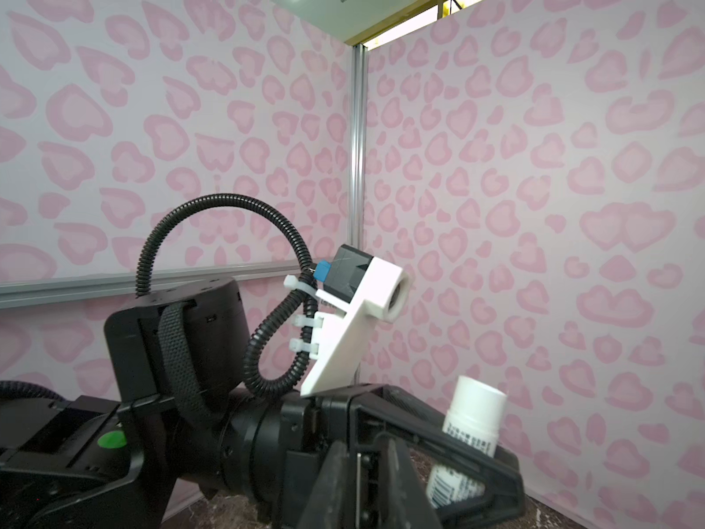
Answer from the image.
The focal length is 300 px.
In this image, the depth of the spot at (x=117, y=280) is roughly 50.0 cm.
The spot at (x=152, y=100) and the spot at (x=481, y=275) are 71.1 cm apart.
The real-world distance between the spot at (x=117, y=280) and the spot at (x=408, y=156) is approximately 65.8 cm.
Looking at the spot at (x=408, y=156) and the spot at (x=481, y=275), the camera sits closer to the spot at (x=481, y=275).
The z-distance from the camera to the spot at (x=152, y=100) is 53.6 cm.
Depth-wise, of the spot at (x=233, y=298) and the spot at (x=458, y=31), the nearer is the spot at (x=233, y=298).
The distance between the camera and the spot at (x=429, y=210) comes out to 73.3 cm.
A straight line from the spot at (x=458, y=31) to the spot at (x=429, y=210) would be 37.6 cm long.
